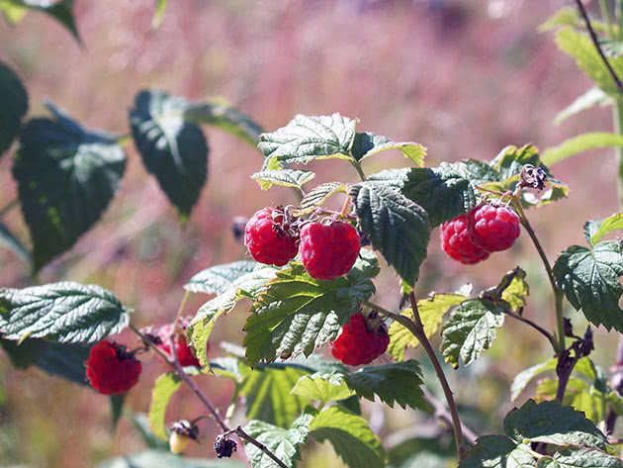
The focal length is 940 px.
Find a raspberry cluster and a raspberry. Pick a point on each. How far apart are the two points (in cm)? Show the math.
Raspberry cluster: pixel (480, 233), depth ≈ 27.0 cm
Raspberry: pixel (328, 249), depth ≈ 24.5 cm
Gap across the image ≈ 4.4 cm
Depth gap = 27.0 - 24.5 = 2.5 cm
Total distance = √(gap across the image² + depth gap²) = √(4.4² + 2.5²) = 5.1 cm
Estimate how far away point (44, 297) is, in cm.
30.7
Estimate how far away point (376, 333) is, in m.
0.291
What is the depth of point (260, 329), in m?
0.269
